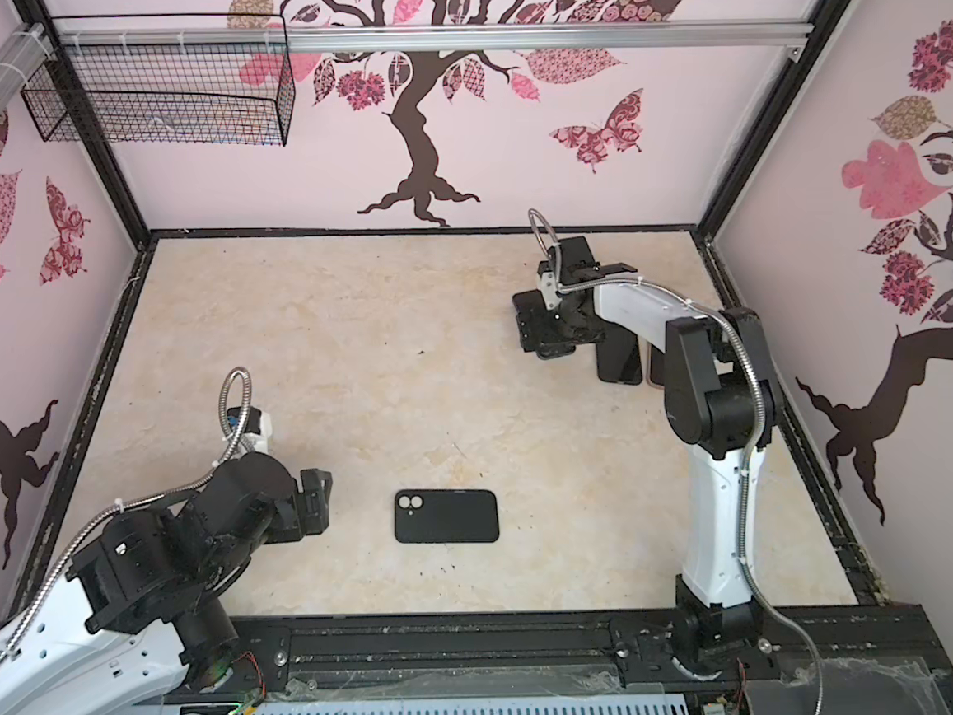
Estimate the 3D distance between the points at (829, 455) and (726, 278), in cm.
39.4
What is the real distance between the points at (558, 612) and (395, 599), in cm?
21.6
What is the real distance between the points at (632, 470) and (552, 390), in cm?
17.4
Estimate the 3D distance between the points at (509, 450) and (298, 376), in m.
0.370
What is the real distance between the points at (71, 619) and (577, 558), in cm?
63.7
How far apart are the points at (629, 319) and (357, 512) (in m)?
0.474
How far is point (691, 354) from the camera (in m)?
0.588
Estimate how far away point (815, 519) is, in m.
0.875
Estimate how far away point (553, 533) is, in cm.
85.6
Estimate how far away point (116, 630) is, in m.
0.473
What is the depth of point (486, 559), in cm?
83.4
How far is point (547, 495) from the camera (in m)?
0.896
